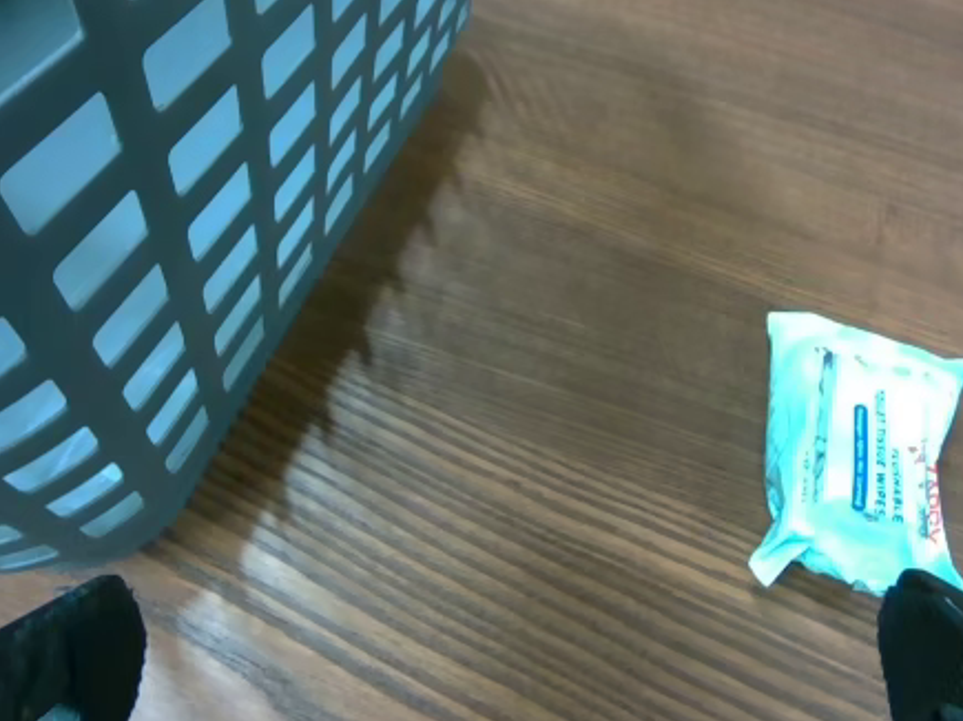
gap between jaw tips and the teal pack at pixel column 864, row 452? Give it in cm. That's about 20.6 cm.
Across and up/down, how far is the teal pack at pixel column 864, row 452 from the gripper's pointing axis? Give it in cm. Move the gripper 12.6 cm to the right and 7.1 cm down.
